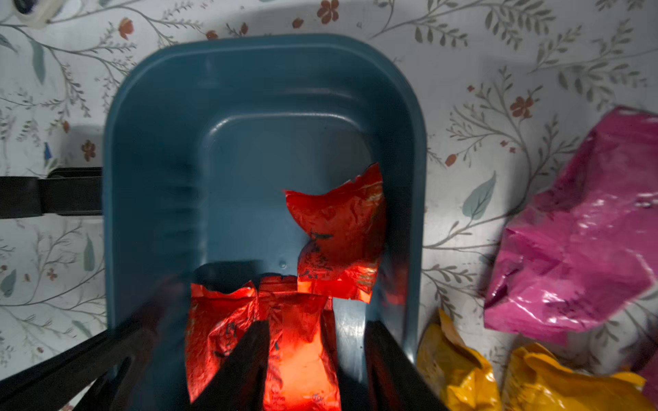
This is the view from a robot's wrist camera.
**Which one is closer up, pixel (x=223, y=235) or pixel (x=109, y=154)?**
Pixel (x=109, y=154).

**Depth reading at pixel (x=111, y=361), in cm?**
12.3 cm.

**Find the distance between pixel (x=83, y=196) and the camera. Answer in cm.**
15.9 cm.

